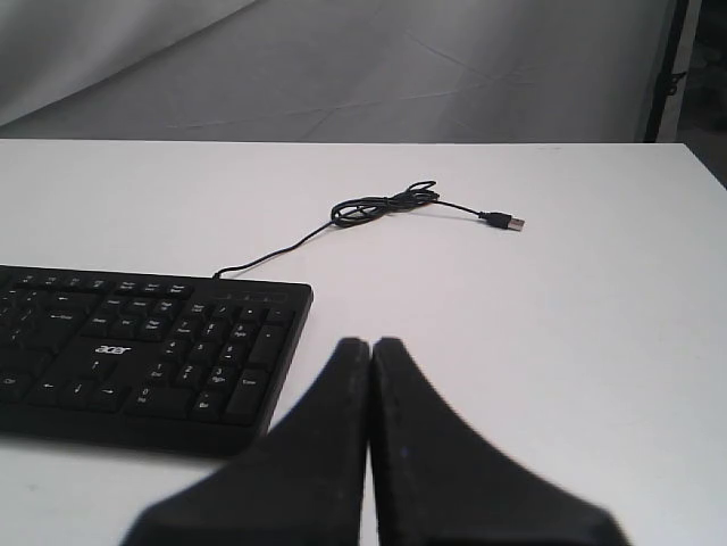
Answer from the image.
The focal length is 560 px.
Find: distance between gripper tips and the keyboard at (x=149, y=354). Use mm. If something is missing from the image, reply "unknown".
275
